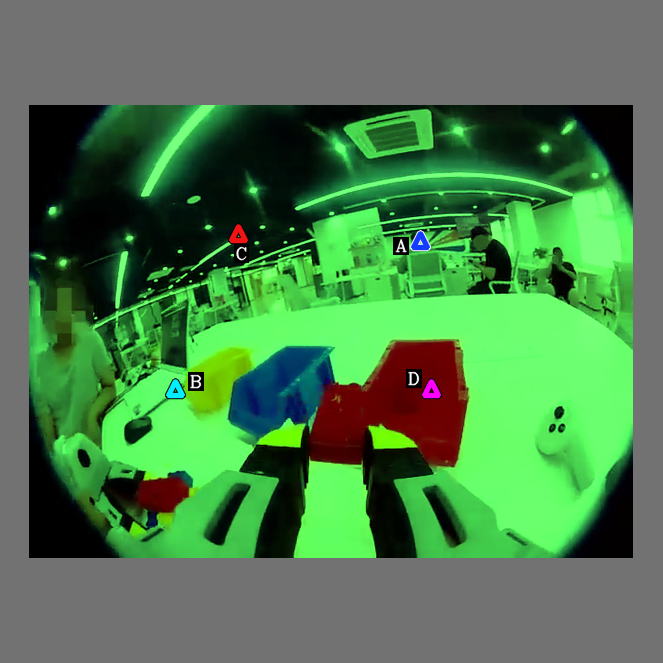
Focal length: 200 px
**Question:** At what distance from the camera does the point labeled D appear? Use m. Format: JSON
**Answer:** {"estimate_m": 0.26}

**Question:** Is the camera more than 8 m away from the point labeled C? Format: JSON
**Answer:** {"estimate": false}

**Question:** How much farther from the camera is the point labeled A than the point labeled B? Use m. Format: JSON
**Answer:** {"estimate_m": 1.70}

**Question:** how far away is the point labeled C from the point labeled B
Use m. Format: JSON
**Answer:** {"estimate_m": 4.60}

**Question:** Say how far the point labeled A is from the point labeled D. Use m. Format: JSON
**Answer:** {"estimate_m": 2.41}

